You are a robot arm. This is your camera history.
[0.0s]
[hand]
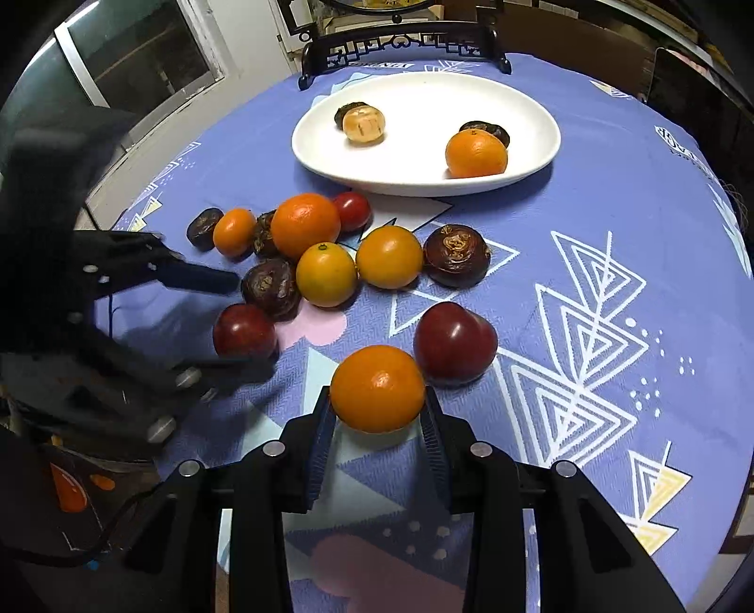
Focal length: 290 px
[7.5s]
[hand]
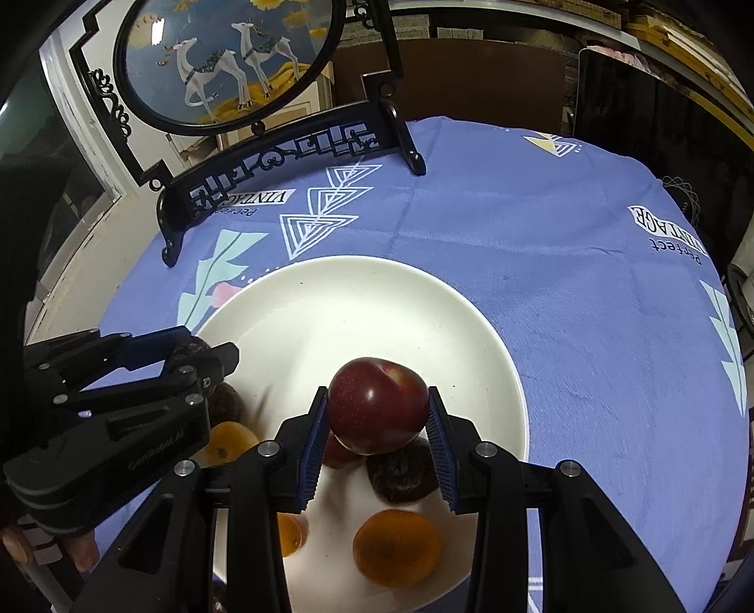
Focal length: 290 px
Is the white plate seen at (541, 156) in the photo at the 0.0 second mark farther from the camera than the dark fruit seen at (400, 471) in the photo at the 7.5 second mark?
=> Yes
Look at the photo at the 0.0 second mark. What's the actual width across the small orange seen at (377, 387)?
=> 0.037 m
